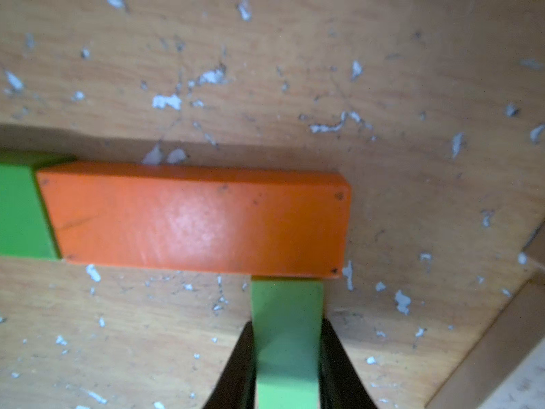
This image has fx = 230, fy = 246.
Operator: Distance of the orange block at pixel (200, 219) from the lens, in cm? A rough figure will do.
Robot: 7
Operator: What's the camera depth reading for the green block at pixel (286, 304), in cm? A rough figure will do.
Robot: 8
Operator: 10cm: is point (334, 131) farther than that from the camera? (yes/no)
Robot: no
